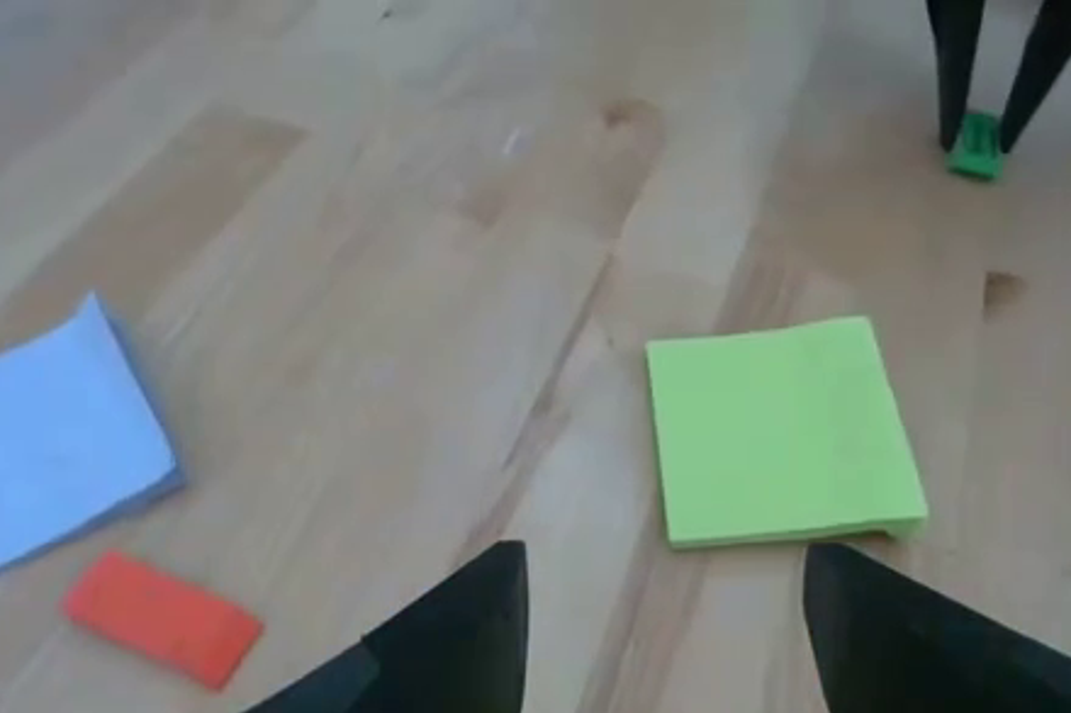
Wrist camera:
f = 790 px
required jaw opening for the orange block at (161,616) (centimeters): 2
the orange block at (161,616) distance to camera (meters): 0.21
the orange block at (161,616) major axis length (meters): 0.05
